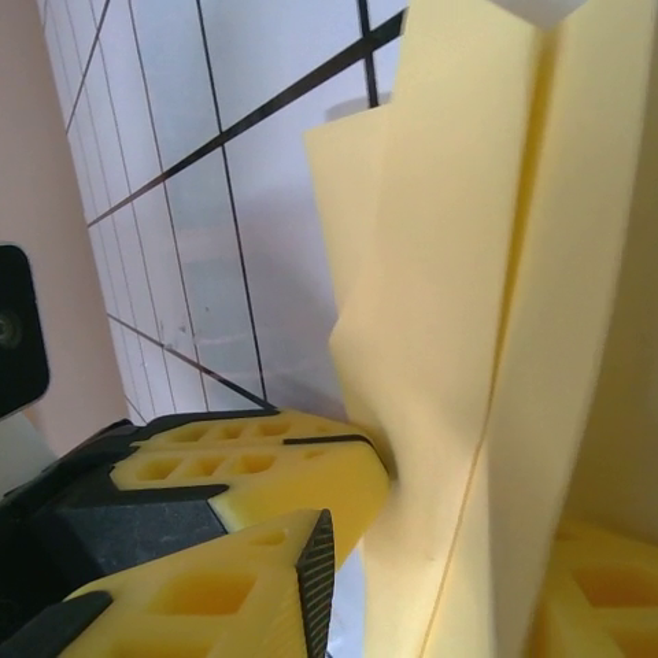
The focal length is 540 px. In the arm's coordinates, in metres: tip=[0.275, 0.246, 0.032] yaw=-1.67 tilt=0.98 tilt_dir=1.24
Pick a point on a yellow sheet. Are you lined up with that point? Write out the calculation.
Yellow sheet: at (496, 163)
Going straight down, the gripper lands at: (469, 509)
Offset right in the picture ≈ 0.007 m
Offset up in the picture ≈ 0.061 m
Picture right, in the arm's axes = (cos(yaw), sin(yaw)) = (cos(-1.67), sin(-1.67)) = (-0.099, -0.995)
Picture up, in the arm's axes = (-sin(yaw), cos(yaw)) = (0.995, -0.099)
Move = offset right * picture right + offset up * picture up = 0.007 * (-0.099, -0.995) + 0.061 * (0.995, -0.099) = (0.060, -0.013) m
Target = tip + move = (0.275, 0.246) + (0.060, -0.013) = (0.335, 0.233) m
Length of the move = sqrt(0.060^2 + (-0.013)^2) = 0.061 m
Lined up (within 0.02 m)? 0.061 >= 0.02, so no
